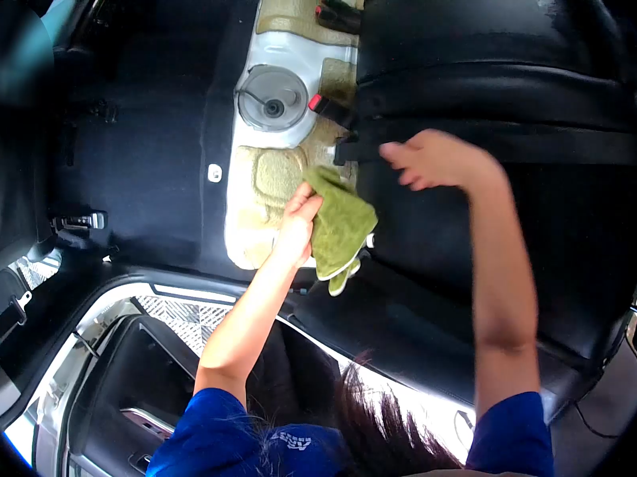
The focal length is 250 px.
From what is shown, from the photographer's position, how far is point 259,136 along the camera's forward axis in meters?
0.573

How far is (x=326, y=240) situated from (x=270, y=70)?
49.1 centimetres

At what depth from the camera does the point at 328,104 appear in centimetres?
61.7

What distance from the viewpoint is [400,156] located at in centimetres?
26.5

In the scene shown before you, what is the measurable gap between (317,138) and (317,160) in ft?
0.225

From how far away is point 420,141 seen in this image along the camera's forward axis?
253 millimetres

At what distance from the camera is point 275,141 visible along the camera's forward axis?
1.972 feet

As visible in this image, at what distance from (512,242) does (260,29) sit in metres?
0.720

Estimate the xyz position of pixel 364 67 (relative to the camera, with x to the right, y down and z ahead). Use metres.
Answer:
(0.108, -0.394, 0.457)

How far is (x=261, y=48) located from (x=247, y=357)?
27.68 inches

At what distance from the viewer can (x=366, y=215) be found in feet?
1.162

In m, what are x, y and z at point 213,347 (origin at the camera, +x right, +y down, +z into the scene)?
(-0.154, 0.164, 0.314)

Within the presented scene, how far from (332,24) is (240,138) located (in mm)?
453

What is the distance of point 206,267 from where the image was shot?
2.444 feet

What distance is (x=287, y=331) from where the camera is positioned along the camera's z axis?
75.6 centimetres

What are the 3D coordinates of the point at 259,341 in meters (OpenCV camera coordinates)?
(-0.089, 0.158, 0.344)

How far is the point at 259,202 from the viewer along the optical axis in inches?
25.10

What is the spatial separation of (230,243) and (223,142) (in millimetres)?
285
